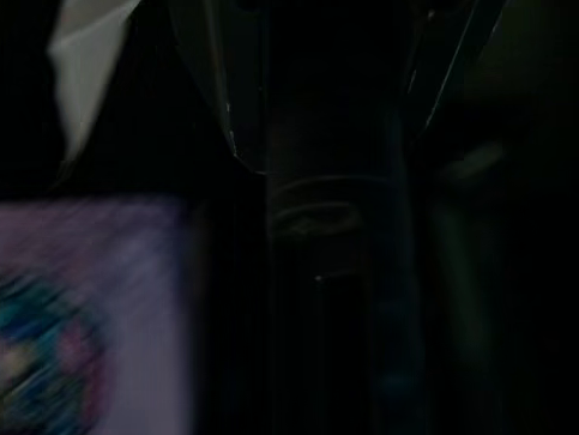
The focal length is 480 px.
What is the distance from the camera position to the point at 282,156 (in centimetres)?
6.9

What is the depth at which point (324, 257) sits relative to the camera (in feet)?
0.20

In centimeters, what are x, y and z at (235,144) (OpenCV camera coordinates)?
(-0.9, -1.3, 8.3)

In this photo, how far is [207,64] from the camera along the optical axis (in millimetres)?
69

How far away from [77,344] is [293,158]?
48.6 cm

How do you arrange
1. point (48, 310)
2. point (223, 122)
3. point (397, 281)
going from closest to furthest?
point (397, 281) < point (223, 122) < point (48, 310)

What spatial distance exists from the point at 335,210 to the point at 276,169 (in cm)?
1.2

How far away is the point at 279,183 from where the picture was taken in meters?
0.07

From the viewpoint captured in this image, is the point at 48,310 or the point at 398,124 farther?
the point at 48,310

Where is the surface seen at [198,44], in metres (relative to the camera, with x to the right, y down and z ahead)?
(-0.013, -0.024, 0.067)

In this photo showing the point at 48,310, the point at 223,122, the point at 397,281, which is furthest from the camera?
the point at 48,310

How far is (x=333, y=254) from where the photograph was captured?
0.06 m

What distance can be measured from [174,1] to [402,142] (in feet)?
0.12

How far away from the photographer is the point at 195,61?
7.0cm

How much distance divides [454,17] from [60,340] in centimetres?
51.0

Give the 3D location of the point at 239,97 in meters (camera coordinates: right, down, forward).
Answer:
(-0.008, -0.018, 0.073)

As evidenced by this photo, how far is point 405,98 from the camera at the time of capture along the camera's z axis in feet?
0.23

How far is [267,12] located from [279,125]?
15mm

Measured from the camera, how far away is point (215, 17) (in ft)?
0.21

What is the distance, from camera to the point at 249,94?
7.3cm

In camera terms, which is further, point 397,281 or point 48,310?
point 48,310
